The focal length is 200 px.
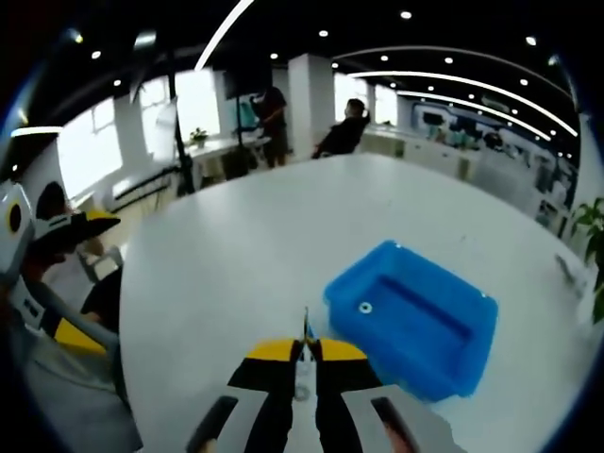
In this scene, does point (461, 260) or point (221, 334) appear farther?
point (461, 260)

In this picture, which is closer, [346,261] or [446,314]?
[446,314]

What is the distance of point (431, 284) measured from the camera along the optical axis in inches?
8.00

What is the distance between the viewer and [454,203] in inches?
18.44

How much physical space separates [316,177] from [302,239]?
34.8 cm

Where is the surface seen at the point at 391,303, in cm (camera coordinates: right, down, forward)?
(10.5, 7.6, 22.1)

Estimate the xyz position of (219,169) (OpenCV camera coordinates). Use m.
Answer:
(-1.278, -1.070, 2.668)

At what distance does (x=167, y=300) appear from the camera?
0.765 ft

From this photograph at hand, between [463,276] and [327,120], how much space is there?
442.7 centimetres

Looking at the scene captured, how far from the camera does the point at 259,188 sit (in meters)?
0.57

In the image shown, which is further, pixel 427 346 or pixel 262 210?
pixel 262 210

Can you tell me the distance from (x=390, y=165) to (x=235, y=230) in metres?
0.72

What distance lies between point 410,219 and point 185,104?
4518mm

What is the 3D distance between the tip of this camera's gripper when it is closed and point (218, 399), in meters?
0.09

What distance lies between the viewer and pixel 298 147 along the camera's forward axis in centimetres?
407.5

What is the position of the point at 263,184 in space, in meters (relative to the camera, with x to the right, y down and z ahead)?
(-0.129, -0.177, 0.602)

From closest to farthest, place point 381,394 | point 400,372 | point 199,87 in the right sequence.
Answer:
point 381,394, point 400,372, point 199,87

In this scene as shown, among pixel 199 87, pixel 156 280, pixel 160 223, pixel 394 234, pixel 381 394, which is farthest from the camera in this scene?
pixel 199 87

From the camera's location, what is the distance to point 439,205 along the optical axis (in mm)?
453

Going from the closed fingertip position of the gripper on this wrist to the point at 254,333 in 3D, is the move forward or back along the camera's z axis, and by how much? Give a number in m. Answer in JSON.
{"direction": "forward", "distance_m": 0.075}

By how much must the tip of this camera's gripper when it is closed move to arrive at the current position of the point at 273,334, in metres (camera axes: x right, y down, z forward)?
(-0.039, 0.040, 0.075)

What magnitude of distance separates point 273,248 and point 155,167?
1.809ft

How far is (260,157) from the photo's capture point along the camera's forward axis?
2298 mm

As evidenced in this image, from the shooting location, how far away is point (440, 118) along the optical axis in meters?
3.35

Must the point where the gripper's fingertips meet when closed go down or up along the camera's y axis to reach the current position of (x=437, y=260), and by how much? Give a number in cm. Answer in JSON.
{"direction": "up", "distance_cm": 2.9}

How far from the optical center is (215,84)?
297.1 centimetres

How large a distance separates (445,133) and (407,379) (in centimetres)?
542.5
